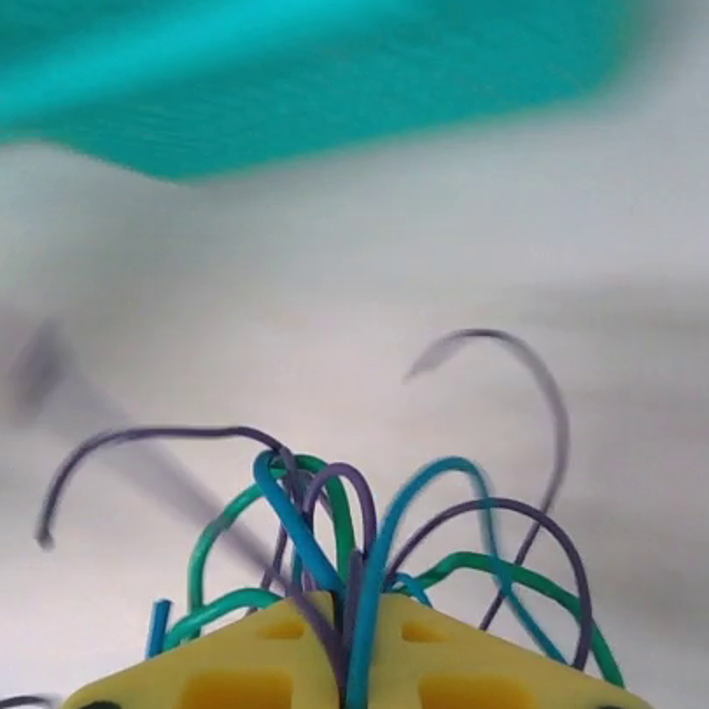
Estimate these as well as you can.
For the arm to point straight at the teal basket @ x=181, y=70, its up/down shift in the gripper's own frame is 6.6 cm up.
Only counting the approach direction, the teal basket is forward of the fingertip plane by 10.6 cm.
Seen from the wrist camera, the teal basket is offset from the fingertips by 4.1 cm to the left.
